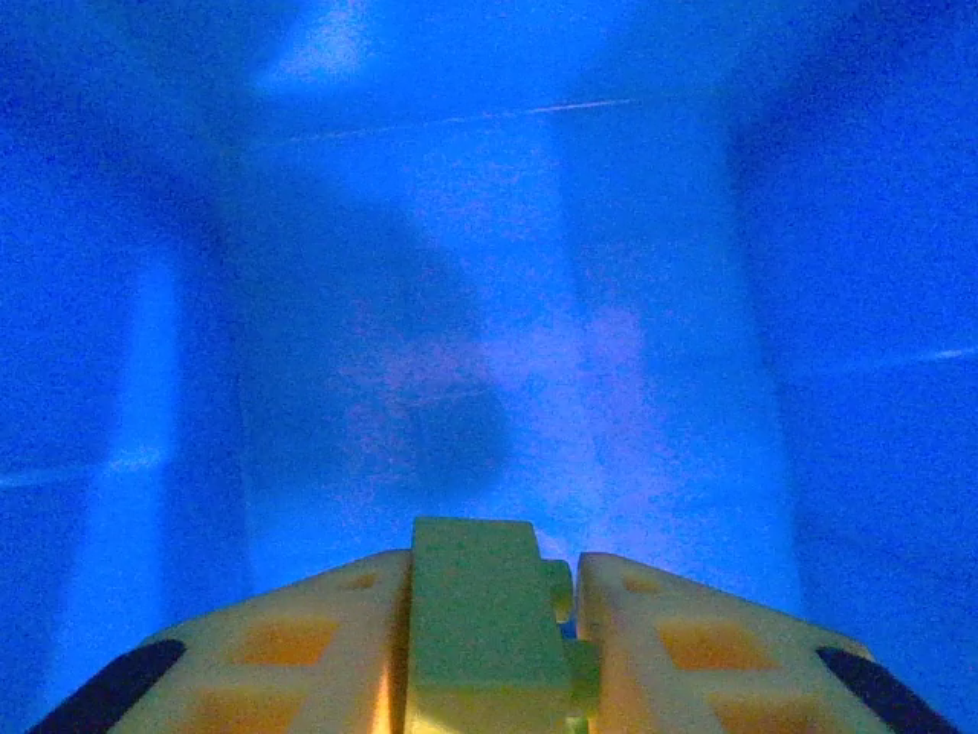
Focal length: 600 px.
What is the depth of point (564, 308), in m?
0.14
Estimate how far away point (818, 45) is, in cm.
11.3
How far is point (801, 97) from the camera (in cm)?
11.9
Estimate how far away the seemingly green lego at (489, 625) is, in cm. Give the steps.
Physical size: about 1.9 cm
Opposite edges: (408, 625), (560, 625)
Size in pixels = 560 - 408 = 152 px
Distance from the camera = focal length * physical size / size in pixels = 600 * 1.9 / 152 = 7.5 cm
